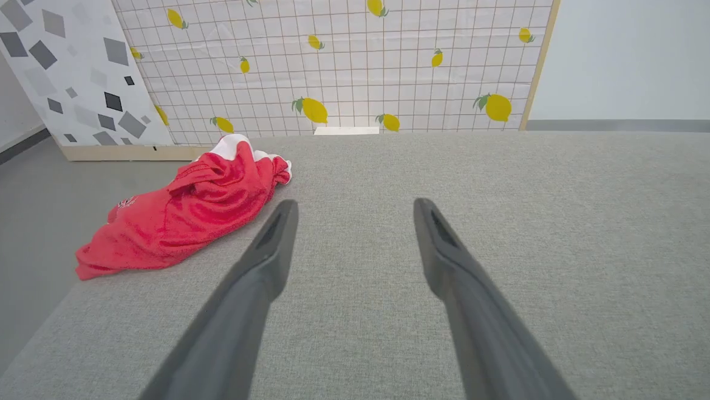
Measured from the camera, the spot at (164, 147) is 110 cm away.
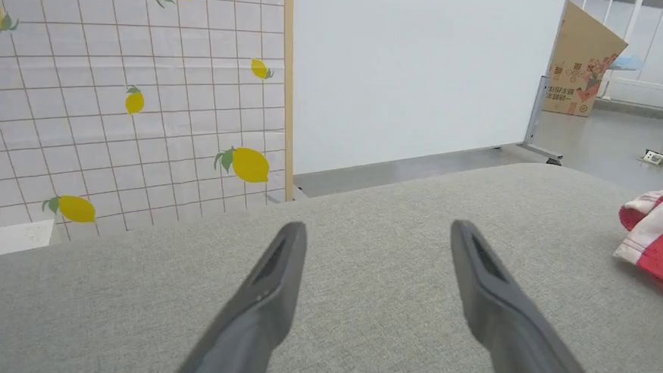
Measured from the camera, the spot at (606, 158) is 170 cm away.
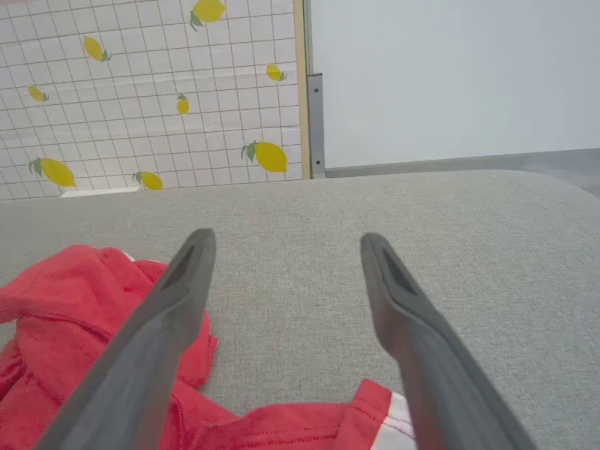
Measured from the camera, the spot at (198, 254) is 9 cm away.
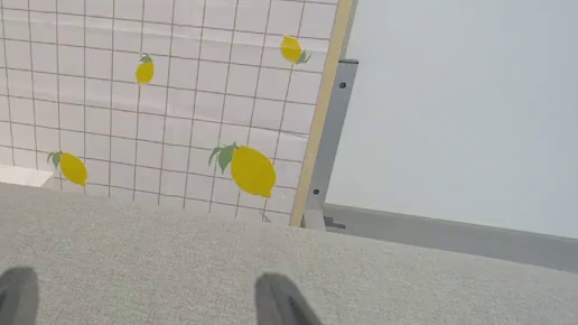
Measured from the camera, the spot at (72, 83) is 92 cm away.
